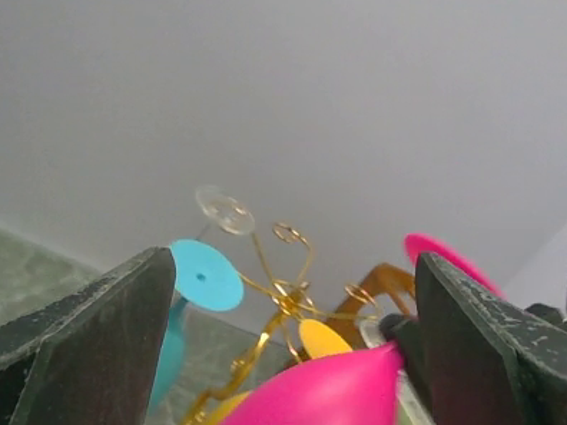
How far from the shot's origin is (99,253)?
95.0 centimetres

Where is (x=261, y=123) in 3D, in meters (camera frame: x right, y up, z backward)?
(-0.034, 0.139, -0.873)

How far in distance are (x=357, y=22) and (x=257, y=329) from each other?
0.613m

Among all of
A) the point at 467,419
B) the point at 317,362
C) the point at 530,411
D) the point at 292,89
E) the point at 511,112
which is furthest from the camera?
the point at 511,112

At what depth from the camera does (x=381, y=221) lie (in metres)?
1.014

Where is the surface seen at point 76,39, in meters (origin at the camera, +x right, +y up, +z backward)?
(-0.279, 0.234, -0.762)

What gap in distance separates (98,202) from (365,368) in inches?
28.10

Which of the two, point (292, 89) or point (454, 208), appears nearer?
point (292, 89)

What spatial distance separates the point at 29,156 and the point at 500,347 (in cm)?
86.2

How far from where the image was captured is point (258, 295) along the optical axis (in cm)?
106.4

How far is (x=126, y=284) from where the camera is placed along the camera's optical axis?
4.77 inches

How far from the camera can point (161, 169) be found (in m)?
0.887

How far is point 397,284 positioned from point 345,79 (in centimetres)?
33.8

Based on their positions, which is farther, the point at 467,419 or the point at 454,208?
the point at 454,208

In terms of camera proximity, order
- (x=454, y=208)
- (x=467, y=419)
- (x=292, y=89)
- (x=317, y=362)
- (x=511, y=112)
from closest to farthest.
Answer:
1. (x=467, y=419)
2. (x=317, y=362)
3. (x=292, y=89)
4. (x=511, y=112)
5. (x=454, y=208)

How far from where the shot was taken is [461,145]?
956 mm

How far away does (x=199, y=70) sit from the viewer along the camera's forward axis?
0.813 m

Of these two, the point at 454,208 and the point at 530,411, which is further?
the point at 454,208

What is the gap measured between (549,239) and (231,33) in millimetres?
756

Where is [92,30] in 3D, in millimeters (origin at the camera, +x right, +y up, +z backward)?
(-257, 245, -759)

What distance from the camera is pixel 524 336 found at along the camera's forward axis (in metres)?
0.091

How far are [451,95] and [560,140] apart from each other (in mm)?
251

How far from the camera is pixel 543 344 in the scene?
0.087 meters
